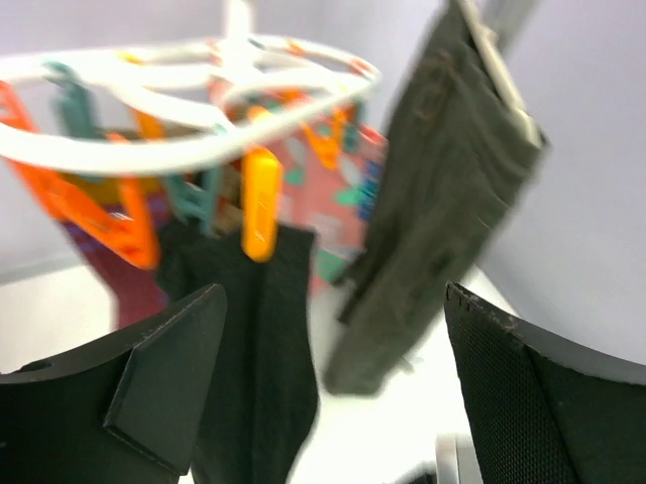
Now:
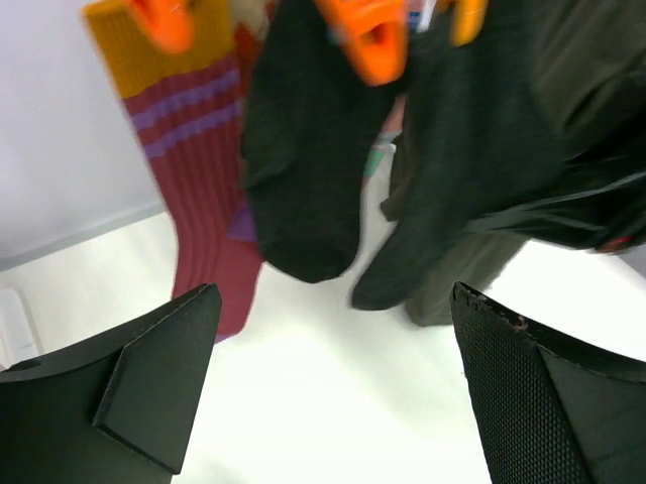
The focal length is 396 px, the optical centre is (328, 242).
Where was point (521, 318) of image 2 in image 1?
on the gripper
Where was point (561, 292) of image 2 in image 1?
hidden
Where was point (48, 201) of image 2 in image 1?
[21, 236]
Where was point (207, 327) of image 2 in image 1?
on the gripper
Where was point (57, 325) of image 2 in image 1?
[5, 351]
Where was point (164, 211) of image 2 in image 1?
hidden
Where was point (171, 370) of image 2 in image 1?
on the gripper
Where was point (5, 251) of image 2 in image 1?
out of view
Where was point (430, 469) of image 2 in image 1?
out of view
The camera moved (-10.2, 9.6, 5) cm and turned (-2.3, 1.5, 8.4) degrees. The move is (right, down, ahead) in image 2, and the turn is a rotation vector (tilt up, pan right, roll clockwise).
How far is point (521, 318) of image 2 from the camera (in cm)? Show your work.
In image 1: it moves with the camera, so can't triangulate
Depth by eye: about 10.7 cm
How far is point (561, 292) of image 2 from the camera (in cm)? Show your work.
In image 1: hidden, so can't triangulate
Depth by eye: about 64.7 cm
